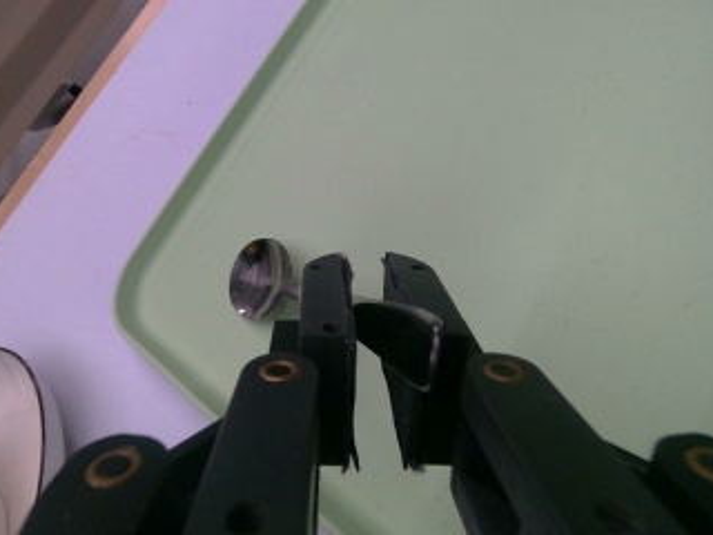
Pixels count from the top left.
- lens-to-point at (337, 32) distance (millimeters): 274
- farther object (the point at (108, 112) | the point at (25, 85)): point at (25, 85)
- range the metal spoon near (272, 279) to the point at (208, 415) (millimeters): 65
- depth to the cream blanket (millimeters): Not in view
